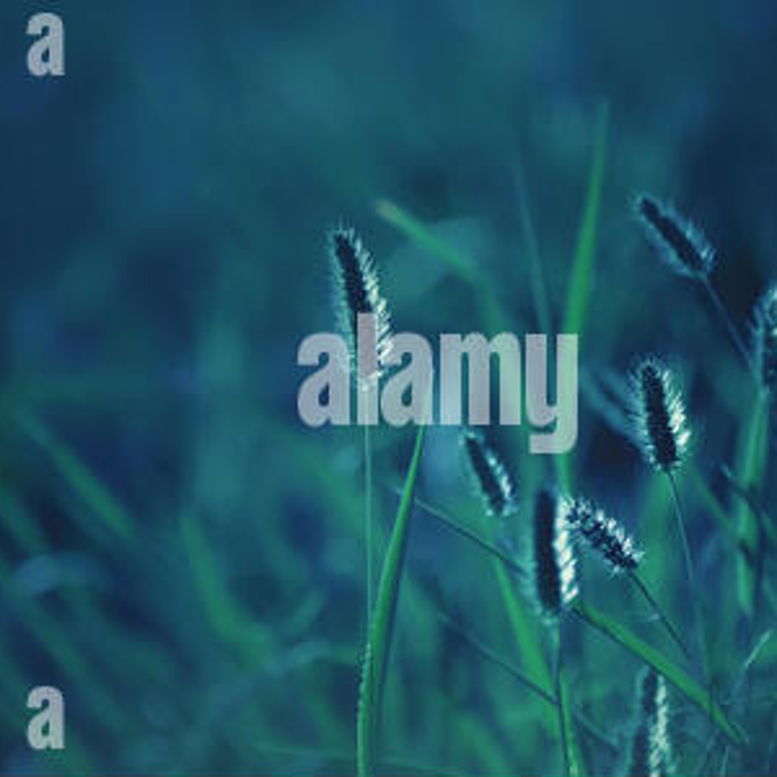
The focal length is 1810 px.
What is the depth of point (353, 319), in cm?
44.3
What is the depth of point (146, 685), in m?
0.640
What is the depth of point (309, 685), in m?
0.613
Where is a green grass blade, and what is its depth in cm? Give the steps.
Pixel: (584, 265)
Endpoints: (563, 488), (604, 104)
Apparent size = sqrt((604 - 563)^2 + (488 - 104)^2) = 386 px
Actual size ≈ 11.5 cm
Distance = focal length * actual size / apparent size = 1810 * 11.5 / 386 = 53.9 cm
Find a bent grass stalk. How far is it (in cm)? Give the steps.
Pixel: (384, 620)
Endpoints: (361, 775), (420, 426)
Apparent size = sqrt((420 - 361)^2 + (775 - 426)^2) = 354 px
Actual size ≈ 9.0 cm
Distance = focal length * actual size / apparent size = 1810 * 9.0 / 354 = 46.0 cm
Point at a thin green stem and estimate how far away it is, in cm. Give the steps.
Pixel: (690, 581)
Endpoints: (669, 472), (713, 695)
Apparent size = sqrt((713 - 669)^2 + (695 - 472)^2) = 227 px
Actual size ≈ 5.8 cm
Distance = focal length * actual size / apparent size = 1810 * 5.8 / 227 = 46.2 cm
